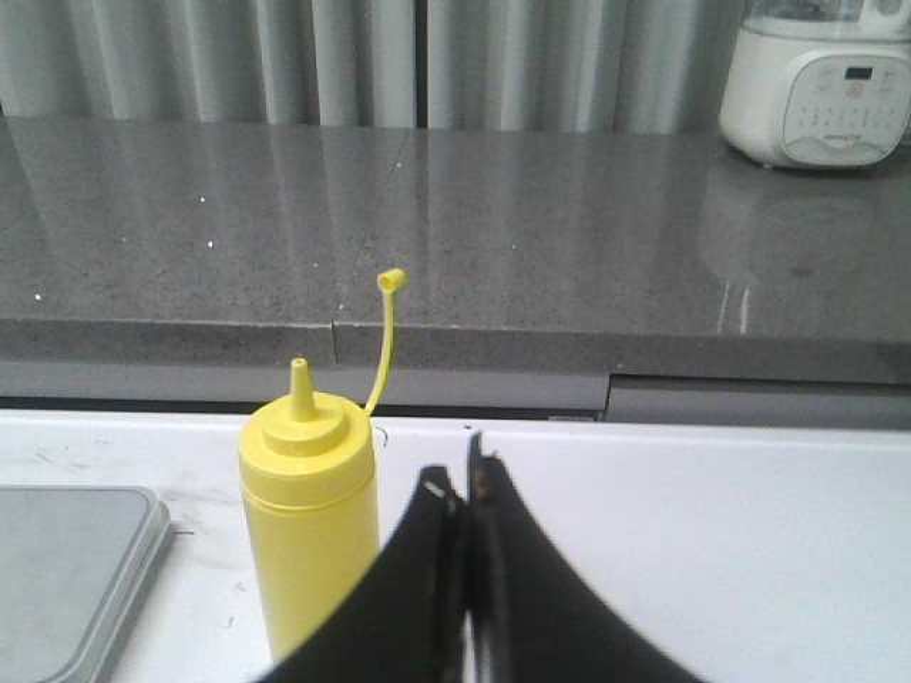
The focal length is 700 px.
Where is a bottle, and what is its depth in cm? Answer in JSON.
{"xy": [308, 466], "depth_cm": 30.6}
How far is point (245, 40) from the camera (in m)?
1.11
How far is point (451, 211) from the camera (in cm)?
77.4
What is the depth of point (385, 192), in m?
0.82
